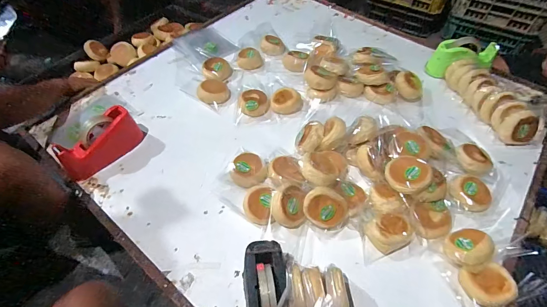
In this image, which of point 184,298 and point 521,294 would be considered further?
point 521,294

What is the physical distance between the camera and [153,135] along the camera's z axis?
0.854m

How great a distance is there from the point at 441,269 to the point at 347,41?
2.616 feet

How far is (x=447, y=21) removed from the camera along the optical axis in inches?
58.56

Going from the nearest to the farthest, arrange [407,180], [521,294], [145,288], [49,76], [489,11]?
[145,288] → [407,180] → [521,294] → [49,76] → [489,11]

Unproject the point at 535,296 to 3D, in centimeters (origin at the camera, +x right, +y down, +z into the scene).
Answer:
(64.5, 35.2, 73.4)

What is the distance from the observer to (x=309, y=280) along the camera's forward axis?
539 millimetres

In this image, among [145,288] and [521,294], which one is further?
[521,294]

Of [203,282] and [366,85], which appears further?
[366,85]

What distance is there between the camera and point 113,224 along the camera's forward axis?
0.686 metres

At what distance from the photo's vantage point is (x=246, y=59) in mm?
992

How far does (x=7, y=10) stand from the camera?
0.947m

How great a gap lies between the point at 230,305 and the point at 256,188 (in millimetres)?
247

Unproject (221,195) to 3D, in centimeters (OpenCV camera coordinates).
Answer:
(-12.8, 10.3, 73.3)

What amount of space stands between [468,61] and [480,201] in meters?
0.482

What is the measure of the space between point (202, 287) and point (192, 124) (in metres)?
0.455

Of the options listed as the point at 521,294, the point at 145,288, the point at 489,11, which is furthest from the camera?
the point at 489,11

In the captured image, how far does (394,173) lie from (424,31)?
1.206 meters

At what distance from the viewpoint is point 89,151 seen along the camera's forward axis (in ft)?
2.484

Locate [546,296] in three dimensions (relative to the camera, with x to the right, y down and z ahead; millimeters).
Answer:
(684, 358, 748)

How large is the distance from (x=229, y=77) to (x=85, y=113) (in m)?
0.445

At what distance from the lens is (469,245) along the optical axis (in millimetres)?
591

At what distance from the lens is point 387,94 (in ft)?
2.961
